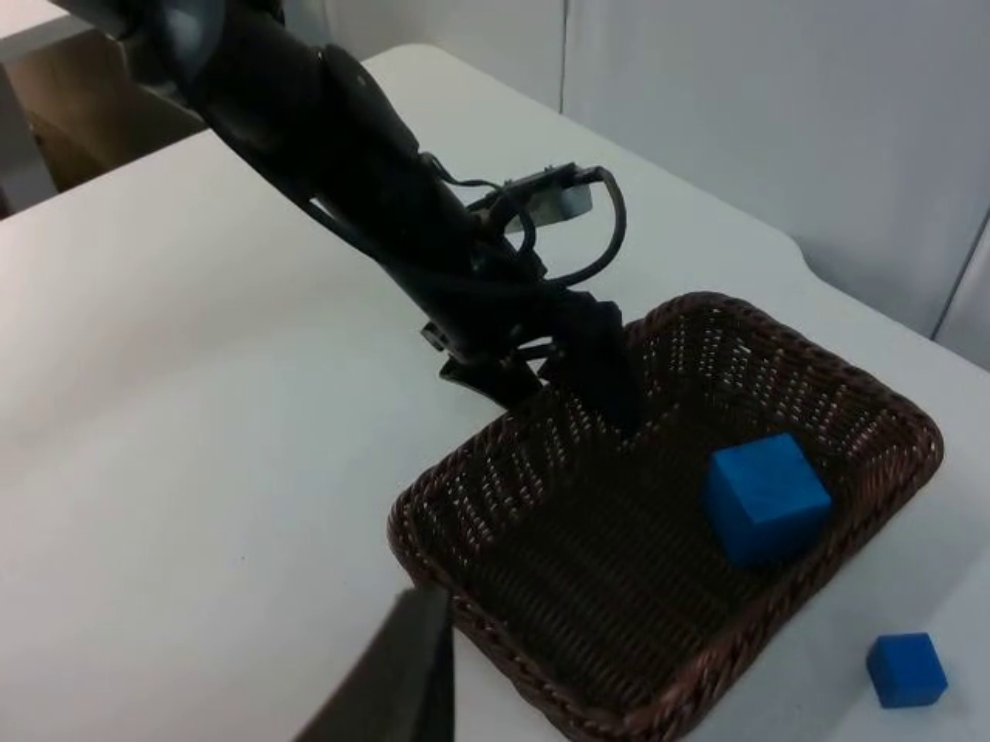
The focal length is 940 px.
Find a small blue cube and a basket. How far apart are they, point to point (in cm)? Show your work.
Small blue cube: at (768, 503), depth: about 52.2 cm
Basket: at (568, 540), depth: about 57.0 cm
Offset in the image plane: about 11.0 cm
Depth offset = 57.0 - 52.2 = 4.8 cm
Distance = sqrt(offset in the image plane^2 + depth offset^2) = sqrt(11.0^2 + 4.8^2) = 12.0 cm
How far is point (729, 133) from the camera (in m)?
0.78
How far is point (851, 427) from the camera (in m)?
0.59
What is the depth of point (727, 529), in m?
0.55
